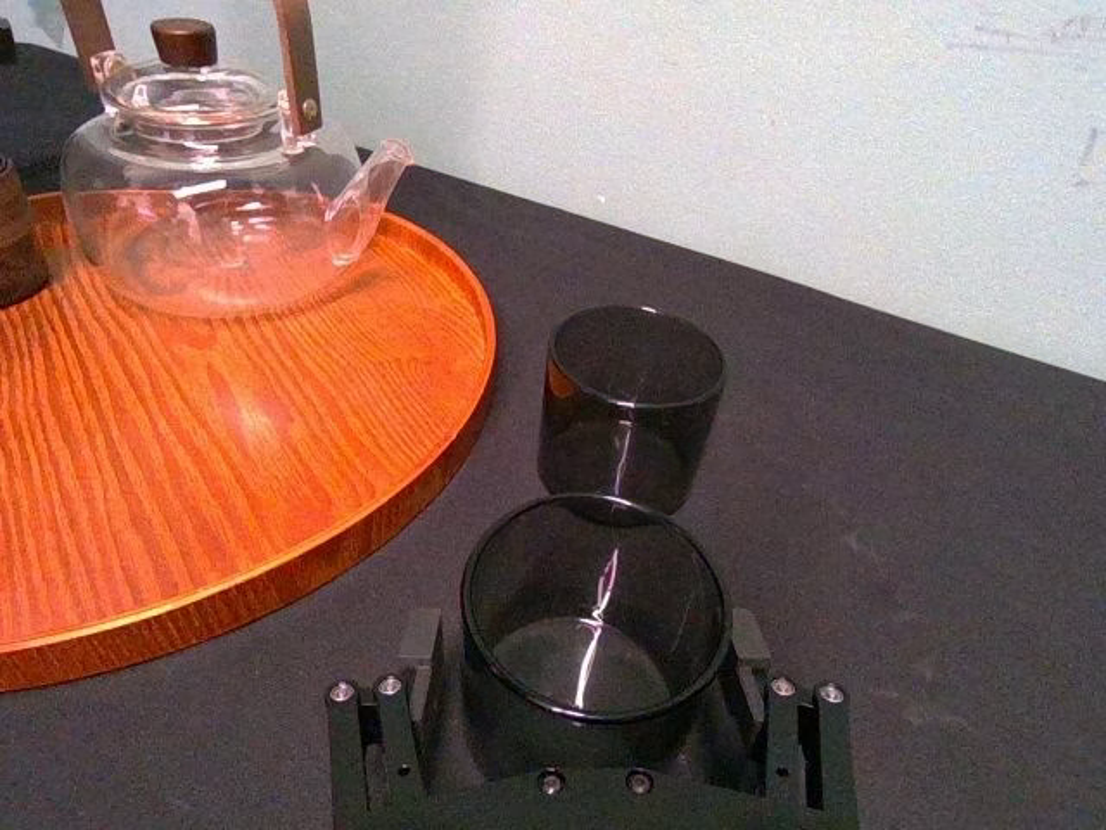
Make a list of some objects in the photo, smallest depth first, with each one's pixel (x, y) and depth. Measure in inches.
- round wooden tray: [168, 483], 9.8 in
- clear glass teapot: [201, 187], 11.7 in

